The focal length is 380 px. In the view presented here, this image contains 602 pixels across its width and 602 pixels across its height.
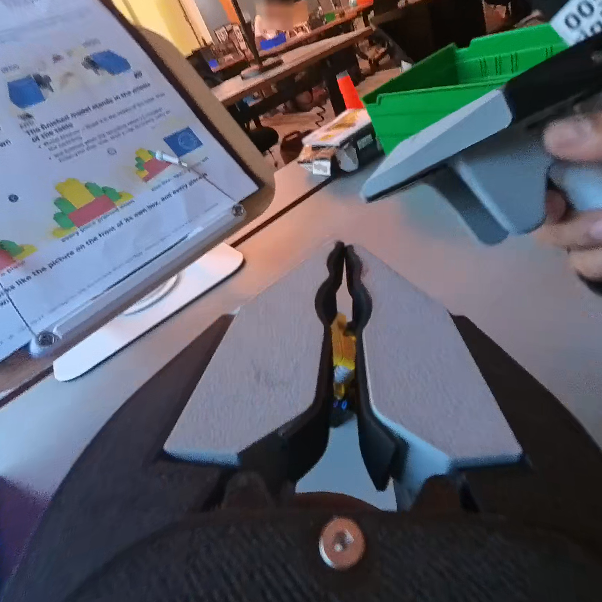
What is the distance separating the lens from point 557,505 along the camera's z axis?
0.055 m

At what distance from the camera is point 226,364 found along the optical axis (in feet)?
0.279

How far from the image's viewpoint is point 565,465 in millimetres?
59

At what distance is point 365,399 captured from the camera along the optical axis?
2.93 inches

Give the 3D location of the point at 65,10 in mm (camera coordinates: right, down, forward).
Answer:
(-222, -280, 377)

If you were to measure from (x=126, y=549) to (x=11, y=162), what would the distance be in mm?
383

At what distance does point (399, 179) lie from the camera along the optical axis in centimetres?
14.7

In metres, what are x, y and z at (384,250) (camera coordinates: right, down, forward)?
(0.086, -0.051, 0.365)

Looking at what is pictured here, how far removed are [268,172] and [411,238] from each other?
0.179 metres

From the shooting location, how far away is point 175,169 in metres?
0.386

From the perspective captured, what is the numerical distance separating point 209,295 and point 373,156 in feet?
1.098

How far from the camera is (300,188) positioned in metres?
0.584

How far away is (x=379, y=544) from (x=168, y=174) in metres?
0.392

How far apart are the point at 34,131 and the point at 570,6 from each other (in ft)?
1.333

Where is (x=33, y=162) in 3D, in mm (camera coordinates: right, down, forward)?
(-222, -119, 344)

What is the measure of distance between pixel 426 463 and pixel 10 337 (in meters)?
0.348

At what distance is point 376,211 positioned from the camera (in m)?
0.435

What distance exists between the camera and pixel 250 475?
65 millimetres
